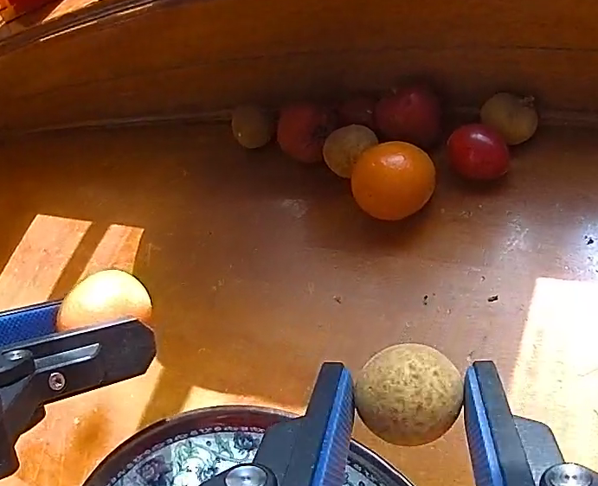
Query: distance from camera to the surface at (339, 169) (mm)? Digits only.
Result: 243
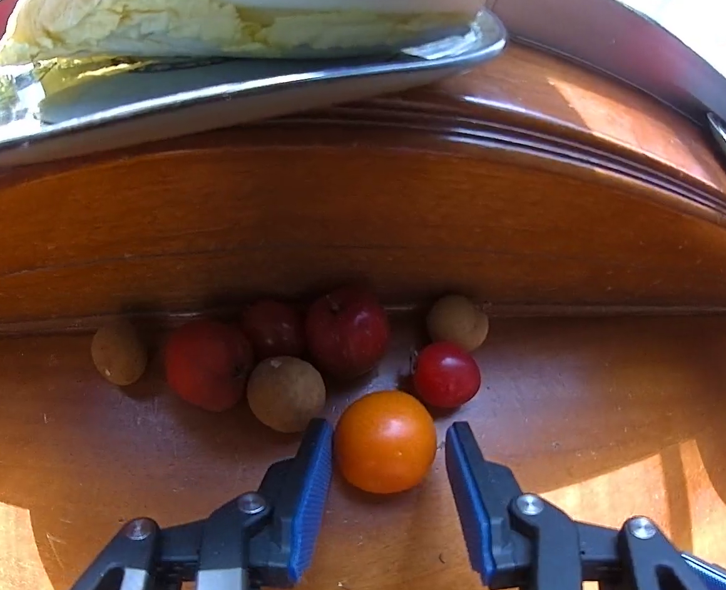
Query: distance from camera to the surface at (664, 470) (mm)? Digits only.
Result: 138
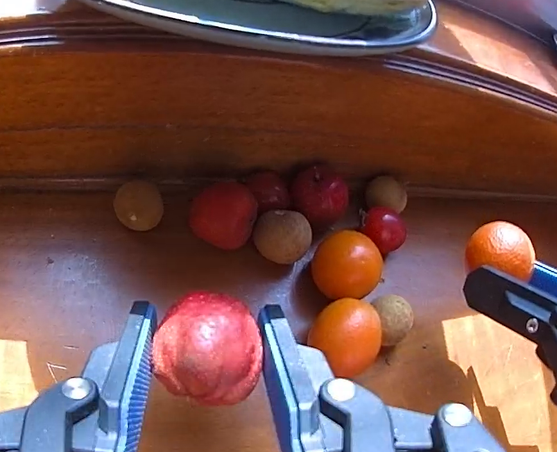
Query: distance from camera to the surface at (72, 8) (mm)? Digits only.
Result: 120
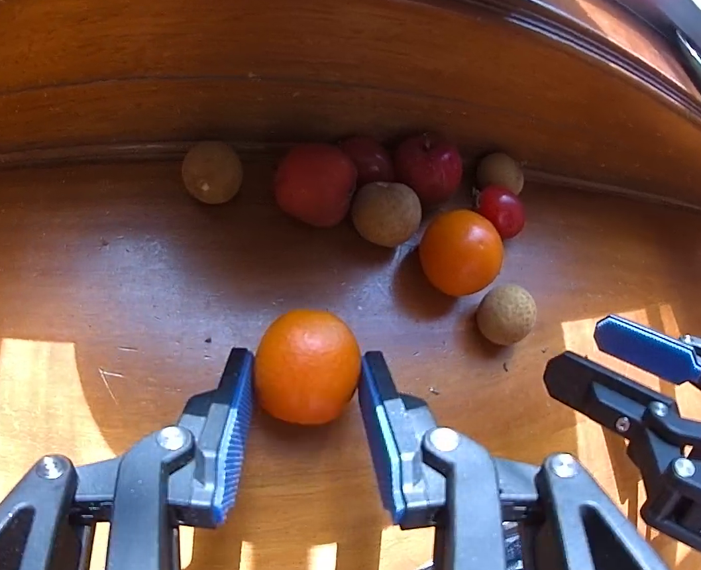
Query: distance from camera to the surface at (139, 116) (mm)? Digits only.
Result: 135
